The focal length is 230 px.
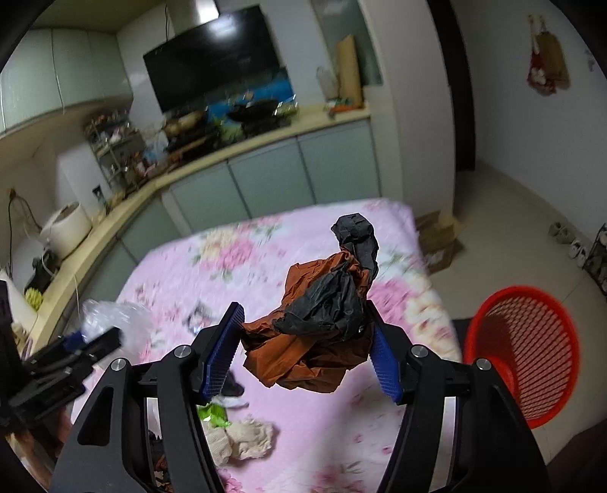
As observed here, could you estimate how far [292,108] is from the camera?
4.586ft

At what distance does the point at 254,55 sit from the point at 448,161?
1.29 meters

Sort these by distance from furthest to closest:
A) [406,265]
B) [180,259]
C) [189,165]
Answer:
[189,165], [180,259], [406,265]

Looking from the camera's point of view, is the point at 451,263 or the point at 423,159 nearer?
the point at 423,159

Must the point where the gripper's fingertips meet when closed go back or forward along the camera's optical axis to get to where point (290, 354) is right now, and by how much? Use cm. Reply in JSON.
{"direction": "back", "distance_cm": 3.5}

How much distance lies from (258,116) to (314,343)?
1364 millimetres

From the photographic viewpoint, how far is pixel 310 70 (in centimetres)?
125.8

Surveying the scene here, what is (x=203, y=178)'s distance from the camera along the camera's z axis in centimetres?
110.7

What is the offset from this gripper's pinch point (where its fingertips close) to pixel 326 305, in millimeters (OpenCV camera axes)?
(9, -14, -36)

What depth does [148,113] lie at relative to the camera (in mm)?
1224

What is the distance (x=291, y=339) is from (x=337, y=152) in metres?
1.16

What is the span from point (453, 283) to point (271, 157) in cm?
112.2

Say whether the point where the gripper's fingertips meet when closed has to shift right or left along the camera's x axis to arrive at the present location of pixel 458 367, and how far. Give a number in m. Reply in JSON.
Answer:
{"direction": "right", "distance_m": 0.057}

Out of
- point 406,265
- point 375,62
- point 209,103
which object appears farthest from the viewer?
point 209,103

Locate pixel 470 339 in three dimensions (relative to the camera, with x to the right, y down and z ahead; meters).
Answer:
(0.204, 0.109, 0.212)

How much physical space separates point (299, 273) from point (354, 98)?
3.895 ft

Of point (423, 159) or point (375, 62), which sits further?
point (423, 159)

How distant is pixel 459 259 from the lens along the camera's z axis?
108.6 cm

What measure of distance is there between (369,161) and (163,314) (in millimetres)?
1165

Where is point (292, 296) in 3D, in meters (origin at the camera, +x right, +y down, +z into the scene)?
(-0.004, 0.023, 0.113)

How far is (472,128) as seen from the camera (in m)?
1.57

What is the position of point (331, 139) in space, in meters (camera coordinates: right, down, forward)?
(0.151, -0.546, 1.071)

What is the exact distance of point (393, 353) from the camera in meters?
0.07

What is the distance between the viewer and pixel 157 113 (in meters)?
1.24

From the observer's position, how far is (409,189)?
97.9 centimetres

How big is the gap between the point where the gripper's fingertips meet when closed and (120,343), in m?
0.16

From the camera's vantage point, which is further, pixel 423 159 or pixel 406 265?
pixel 423 159
